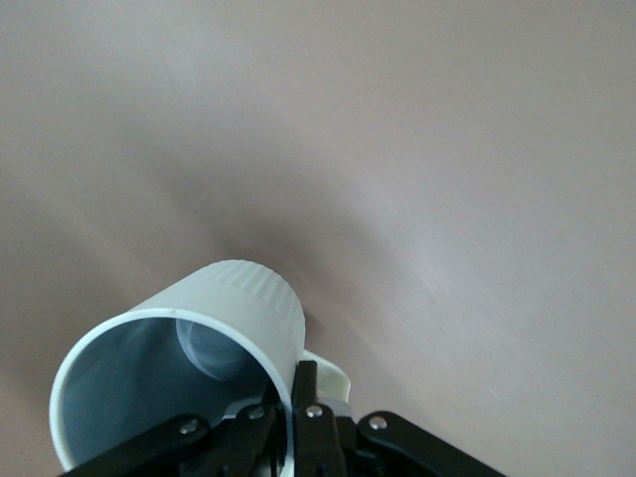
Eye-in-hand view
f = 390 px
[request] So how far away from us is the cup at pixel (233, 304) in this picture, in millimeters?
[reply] 150mm
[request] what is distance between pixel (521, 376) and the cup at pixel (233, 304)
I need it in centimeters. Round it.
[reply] 21cm
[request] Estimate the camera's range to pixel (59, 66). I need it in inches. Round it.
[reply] 11in
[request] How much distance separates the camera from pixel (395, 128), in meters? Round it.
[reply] 0.27m
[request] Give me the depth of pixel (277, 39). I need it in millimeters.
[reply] 273mm
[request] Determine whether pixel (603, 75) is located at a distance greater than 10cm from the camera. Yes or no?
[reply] yes
